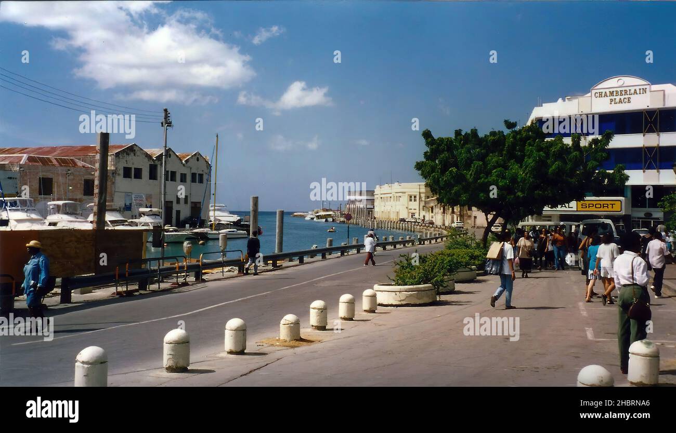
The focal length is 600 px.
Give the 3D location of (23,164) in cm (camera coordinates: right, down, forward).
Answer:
(-2554, -420, 4872)

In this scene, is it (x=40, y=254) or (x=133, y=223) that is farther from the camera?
(x=133, y=223)

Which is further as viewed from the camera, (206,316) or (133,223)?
(133,223)

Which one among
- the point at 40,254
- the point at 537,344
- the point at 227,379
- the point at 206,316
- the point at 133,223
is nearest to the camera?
the point at 227,379

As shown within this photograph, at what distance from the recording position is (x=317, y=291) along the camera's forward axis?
19969 mm

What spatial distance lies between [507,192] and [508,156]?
84.9 inches

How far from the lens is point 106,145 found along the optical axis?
20.8 metres

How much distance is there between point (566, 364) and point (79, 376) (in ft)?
21.5

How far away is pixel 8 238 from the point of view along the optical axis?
15430 millimetres

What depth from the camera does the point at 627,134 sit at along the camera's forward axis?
47.9m

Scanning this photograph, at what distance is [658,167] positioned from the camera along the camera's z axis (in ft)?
156

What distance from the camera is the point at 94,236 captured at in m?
18.8

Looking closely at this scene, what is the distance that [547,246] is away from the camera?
26.5 m

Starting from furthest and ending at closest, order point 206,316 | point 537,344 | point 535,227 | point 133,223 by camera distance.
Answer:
point 133,223, point 535,227, point 206,316, point 537,344

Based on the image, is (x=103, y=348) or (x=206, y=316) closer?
(x=103, y=348)

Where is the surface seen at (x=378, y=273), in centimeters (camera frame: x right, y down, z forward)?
(177, 247, 2603)

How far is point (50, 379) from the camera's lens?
8273 mm

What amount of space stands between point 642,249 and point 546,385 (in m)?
22.8

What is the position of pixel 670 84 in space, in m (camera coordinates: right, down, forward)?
(25.52, -10.13, 46.16)

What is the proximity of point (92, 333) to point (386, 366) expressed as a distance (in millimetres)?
6640

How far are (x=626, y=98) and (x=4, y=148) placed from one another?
58.3 metres

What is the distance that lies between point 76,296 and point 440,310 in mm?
11158
